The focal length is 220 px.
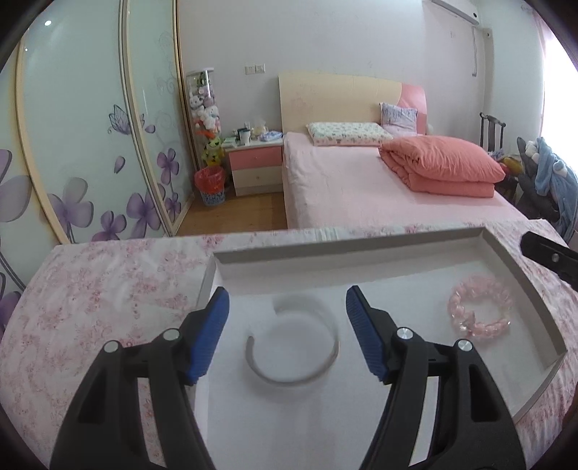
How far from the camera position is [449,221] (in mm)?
777

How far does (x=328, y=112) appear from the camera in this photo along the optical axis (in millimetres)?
1747

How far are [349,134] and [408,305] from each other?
157.8cm

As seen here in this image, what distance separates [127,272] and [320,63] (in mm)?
2102

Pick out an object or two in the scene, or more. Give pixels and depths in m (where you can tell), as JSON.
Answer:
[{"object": "pink bead bracelet", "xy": [481, 309]}, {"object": "white tray", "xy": [397, 243], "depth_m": 0.202}, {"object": "sliding wardrobe", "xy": [72, 144]}, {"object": "nightstand", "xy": [257, 166], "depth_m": 1.752}, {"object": "silver open bangle", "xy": [292, 347]}, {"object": "pink bed", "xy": [379, 188], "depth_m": 1.003}]

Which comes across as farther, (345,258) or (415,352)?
(345,258)

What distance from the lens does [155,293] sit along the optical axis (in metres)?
0.197

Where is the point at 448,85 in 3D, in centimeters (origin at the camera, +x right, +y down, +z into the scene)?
(178.2, -167.6, 153.5)

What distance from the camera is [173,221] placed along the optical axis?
1.535 m

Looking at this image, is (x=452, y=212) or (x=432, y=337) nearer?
(x=432, y=337)

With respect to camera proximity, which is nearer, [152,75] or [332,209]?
[332,209]

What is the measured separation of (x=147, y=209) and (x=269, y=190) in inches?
40.57

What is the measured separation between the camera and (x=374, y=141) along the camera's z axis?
4.864 ft

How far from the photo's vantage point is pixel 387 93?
5.322ft

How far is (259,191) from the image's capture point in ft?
6.194

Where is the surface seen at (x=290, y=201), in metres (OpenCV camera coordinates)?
(0.013, -0.185, 1.186)

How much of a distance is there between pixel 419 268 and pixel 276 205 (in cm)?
159.7

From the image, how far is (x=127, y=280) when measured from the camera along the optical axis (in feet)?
0.686
